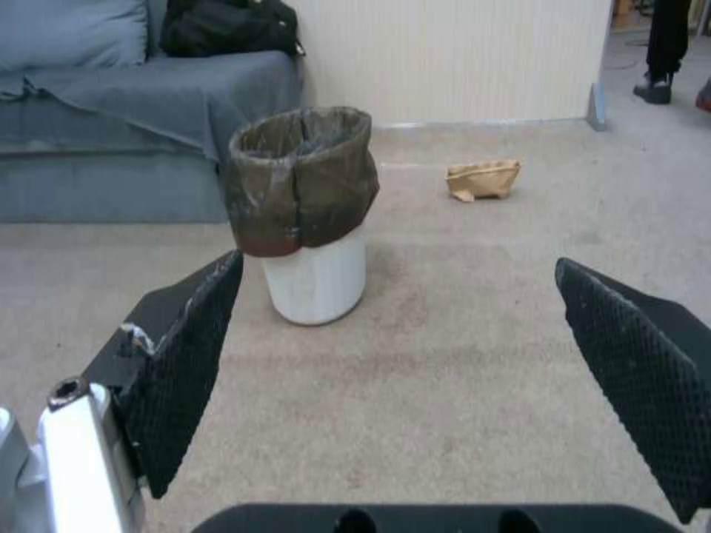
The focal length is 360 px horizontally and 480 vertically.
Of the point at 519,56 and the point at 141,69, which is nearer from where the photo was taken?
the point at 141,69

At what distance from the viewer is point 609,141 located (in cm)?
127.7

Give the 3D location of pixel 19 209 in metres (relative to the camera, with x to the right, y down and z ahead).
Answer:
(-1.069, -0.147, 1.145)

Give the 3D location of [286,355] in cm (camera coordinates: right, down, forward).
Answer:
(-11.9, 11.1, 62.7)

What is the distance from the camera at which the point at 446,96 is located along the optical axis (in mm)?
1542

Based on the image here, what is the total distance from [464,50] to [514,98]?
10.20 inches

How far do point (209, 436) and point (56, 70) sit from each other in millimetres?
1314

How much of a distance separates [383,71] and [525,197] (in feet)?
2.65

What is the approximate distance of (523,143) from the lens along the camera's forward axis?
133.3 centimetres

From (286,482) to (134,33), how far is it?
146.4 cm

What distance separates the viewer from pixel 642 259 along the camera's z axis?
751mm

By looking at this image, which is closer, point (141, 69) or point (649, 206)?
point (649, 206)

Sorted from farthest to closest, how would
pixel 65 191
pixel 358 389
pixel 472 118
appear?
pixel 472 118, pixel 65 191, pixel 358 389

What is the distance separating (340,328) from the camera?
66.9cm

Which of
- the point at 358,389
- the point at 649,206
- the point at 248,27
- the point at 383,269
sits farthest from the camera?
the point at 248,27

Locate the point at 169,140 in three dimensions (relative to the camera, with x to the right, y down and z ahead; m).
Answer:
(-0.491, -0.258, 0.952)

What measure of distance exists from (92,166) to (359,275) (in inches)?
34.17

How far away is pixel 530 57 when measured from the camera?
1.44 meters

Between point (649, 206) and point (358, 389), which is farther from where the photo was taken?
point (649, 206)

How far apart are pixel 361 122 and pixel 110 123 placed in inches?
28.89

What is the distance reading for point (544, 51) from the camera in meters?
1.42

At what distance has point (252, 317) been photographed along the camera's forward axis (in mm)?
711

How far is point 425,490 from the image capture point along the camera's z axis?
1.446 ft
